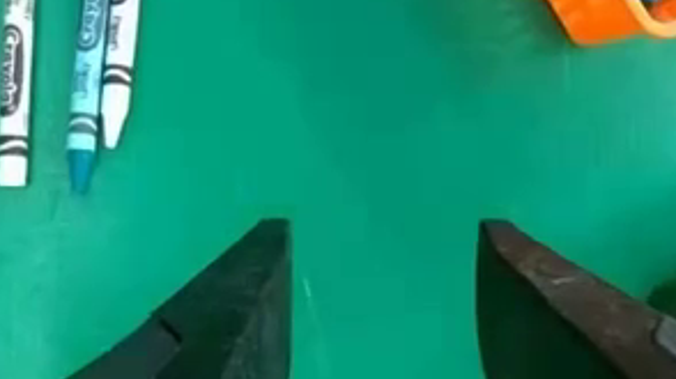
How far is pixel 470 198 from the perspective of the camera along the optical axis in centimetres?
24.9

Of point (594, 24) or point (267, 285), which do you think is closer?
point (267, 285)

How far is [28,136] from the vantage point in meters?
0.224

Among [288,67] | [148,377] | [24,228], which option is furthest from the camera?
[288,67]

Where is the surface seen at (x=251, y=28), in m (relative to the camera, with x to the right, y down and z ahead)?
(-0.028, -0.053, 0.244)

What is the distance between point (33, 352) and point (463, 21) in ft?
0.569

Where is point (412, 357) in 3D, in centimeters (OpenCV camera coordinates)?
(2.3, 5.2, 23.9)

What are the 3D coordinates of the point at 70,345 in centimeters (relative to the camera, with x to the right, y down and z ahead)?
(-7.9, 4.6, 22.2)

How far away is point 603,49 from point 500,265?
196 mm

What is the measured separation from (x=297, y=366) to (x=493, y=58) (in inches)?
4.79

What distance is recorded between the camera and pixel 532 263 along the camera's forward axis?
0.091 m

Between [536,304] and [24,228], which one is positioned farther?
[24,228]

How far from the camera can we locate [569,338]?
0.250ft

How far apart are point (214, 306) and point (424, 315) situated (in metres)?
0.171

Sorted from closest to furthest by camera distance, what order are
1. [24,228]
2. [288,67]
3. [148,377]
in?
1. [148,377]
2. [24,228]
3. [288,67]

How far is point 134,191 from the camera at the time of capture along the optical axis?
23.1cm

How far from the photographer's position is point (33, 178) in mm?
226

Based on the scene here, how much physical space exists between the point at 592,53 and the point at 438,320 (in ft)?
0.358

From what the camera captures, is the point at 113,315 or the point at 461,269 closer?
the point at 113,315

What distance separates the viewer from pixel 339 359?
23.5 cm

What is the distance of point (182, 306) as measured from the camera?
7.8cm

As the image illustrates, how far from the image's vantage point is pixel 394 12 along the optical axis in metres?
0.253

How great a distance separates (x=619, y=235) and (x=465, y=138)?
0.062m
